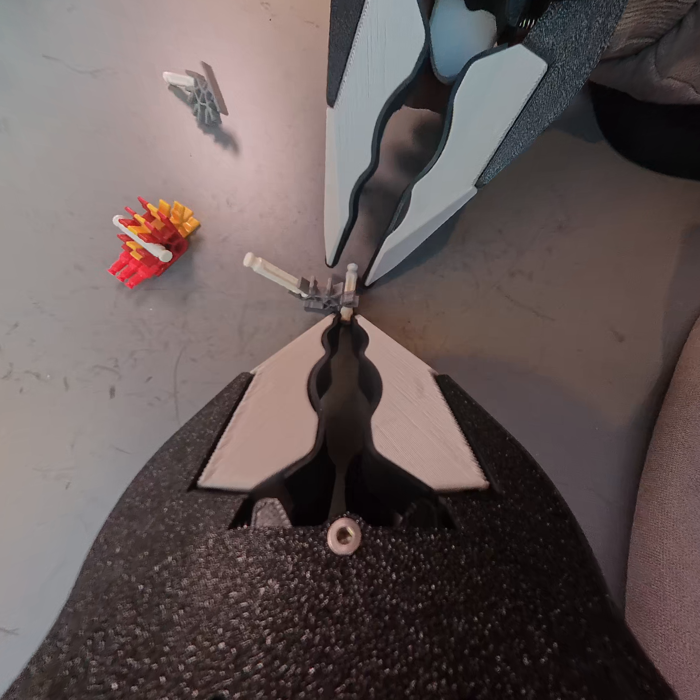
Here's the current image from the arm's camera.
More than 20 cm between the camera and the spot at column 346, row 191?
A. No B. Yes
A.
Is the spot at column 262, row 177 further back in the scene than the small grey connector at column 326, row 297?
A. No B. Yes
B.
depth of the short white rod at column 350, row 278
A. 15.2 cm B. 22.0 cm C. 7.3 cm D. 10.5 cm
A.
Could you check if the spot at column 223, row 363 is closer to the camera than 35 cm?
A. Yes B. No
A.
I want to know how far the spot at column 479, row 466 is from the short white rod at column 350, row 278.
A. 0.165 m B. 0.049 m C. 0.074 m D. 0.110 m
D.
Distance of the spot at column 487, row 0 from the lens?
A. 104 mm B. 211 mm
A.
